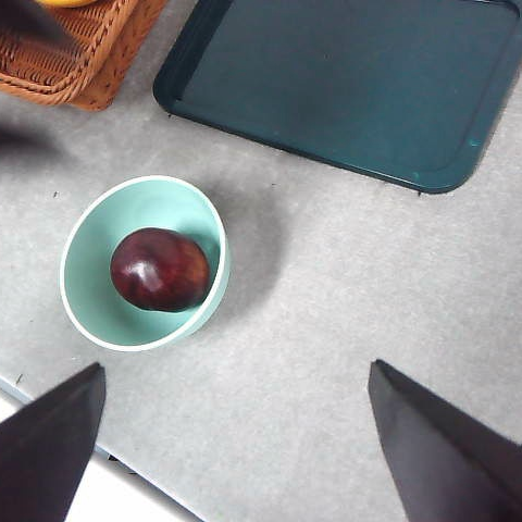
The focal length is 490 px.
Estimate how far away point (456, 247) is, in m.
0.32
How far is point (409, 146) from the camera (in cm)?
34.3
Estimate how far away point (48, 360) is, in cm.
38.6
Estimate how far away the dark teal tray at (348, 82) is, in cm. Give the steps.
Actual span: about 27.0 cm
Edges: (154, 96), (507, 96)
Span in the image = 507 - 154 = 353 px
Distance = focal length * actual span / span in the image = 490 * 27.0 / 353 = 37.5 cm
